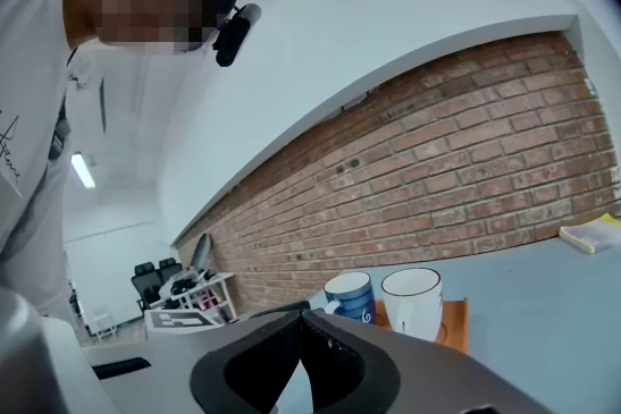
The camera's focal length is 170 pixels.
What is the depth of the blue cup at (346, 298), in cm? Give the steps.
Real size ≈ 6.9 cm
Edges: (327, 298), (374, 298)
Size in pixels = 374 − 327 = 47 px
Depth = focal length × real size ÷ size in pixels = 170 × 6.9 ÷ 47 = 25.0 cm
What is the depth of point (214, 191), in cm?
118.6
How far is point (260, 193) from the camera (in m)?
1.04
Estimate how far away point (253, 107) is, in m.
0.74
